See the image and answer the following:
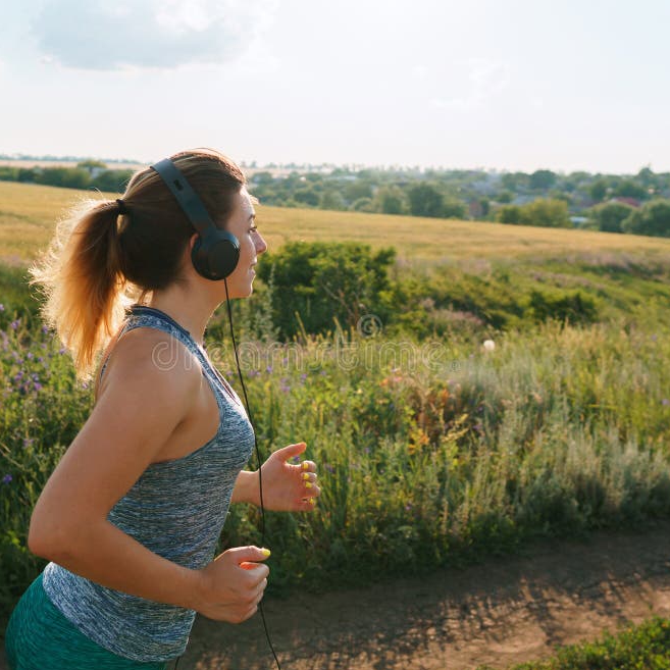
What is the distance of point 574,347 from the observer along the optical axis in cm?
918

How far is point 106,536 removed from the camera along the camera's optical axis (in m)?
1.43

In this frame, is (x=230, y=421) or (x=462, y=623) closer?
(x=230, y=421)

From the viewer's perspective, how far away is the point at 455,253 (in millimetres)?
27832

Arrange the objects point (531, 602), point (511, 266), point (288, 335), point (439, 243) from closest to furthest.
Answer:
point (531, 602) < point (288, 335) < point (511, 266) < point (439, 243)

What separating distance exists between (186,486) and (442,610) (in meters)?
3.12

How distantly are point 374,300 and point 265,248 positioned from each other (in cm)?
1273

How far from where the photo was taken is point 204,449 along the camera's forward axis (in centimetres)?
166

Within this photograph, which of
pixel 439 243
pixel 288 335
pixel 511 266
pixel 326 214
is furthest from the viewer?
pixel 326 214

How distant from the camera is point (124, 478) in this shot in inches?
56.1

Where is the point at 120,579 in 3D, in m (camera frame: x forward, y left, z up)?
(1.50, 0.44, -0.50)

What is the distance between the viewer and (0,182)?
61691 millimetres

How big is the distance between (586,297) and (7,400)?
15794mm

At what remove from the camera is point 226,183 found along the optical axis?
1.86 metres

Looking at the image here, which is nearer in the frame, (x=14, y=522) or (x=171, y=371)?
(x=171, y=371)

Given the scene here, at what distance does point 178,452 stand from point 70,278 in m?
0.58

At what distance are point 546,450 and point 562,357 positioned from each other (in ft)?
10.5

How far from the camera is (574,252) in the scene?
3118 cm

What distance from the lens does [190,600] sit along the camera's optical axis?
1572 millimetres

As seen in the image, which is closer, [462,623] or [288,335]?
[462,623]

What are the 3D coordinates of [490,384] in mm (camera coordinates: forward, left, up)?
(6794, -1397, -451)

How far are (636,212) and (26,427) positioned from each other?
8360 centimetres

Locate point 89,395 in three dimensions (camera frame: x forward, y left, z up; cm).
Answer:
(537, 179, -44)
